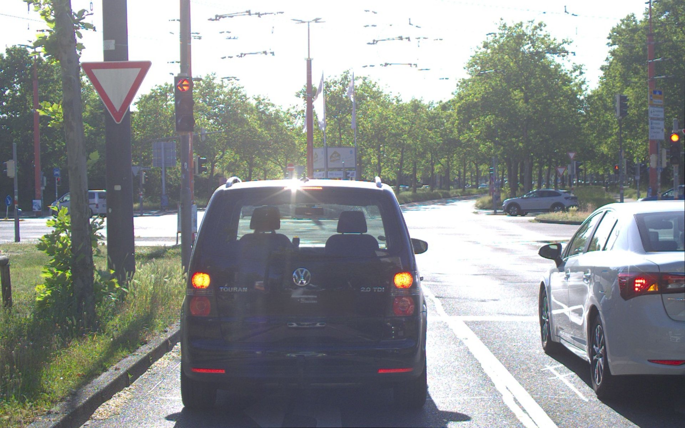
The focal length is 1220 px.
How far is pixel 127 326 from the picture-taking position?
12.5 m

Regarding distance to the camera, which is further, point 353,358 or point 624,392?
point 624,392

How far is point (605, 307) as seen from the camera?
29.4ft

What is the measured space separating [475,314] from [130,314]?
4.53m

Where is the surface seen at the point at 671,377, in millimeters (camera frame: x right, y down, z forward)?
(2202, 1107, 8132)

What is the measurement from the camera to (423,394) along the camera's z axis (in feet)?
26.4

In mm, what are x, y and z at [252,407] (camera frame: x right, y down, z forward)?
(-617, 1380, 8600)

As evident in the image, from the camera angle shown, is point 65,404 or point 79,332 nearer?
point 65,404

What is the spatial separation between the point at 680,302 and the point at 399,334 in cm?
191

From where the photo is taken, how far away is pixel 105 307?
1296 centimetres

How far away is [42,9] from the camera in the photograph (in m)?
12.1

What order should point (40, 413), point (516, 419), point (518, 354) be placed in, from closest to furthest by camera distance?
point (40, 413), point (516, 419), point (518, 354)

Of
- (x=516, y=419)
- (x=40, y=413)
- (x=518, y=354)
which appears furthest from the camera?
(x=518, y=354)

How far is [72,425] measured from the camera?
24.7ft

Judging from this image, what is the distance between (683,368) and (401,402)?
6.47ft

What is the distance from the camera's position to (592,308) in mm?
9737

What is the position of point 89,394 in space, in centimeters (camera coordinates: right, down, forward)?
(-174, 127, 847)

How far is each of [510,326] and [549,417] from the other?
5.80m

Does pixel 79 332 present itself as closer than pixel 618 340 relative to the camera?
No

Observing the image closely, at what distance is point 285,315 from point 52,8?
222 inches

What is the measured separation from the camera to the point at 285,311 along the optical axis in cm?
807

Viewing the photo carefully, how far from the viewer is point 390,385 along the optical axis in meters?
8.03

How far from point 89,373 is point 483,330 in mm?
5707
